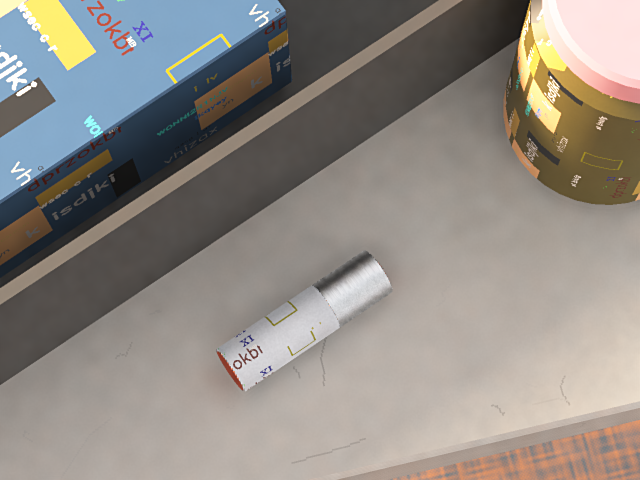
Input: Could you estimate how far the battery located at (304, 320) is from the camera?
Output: Approximately 0.606 metres.
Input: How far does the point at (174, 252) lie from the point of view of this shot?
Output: I'd estimate 0.615 metres.
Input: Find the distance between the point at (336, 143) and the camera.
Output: 0.628 metres or so.
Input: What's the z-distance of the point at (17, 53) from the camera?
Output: The point at (17, 53) sits about 0.583 metres away.
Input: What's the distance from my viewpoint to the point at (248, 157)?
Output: Approximately 0.580 metres.
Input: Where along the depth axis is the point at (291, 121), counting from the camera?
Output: Maybe 0.577 metres.
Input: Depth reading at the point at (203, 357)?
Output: About 0.620 metres from the camera.
